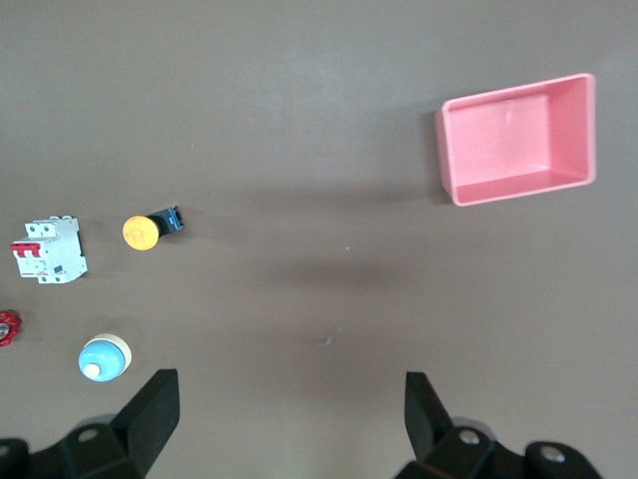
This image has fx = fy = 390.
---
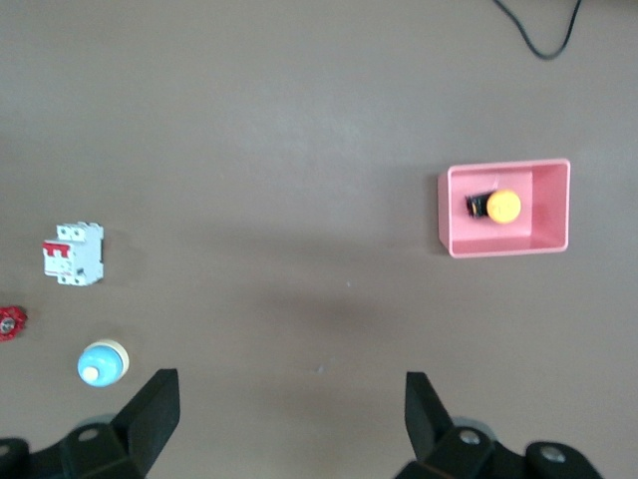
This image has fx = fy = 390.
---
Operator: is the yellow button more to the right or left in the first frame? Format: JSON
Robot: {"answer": "left"}
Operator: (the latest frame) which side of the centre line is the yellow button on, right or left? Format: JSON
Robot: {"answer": "right"}
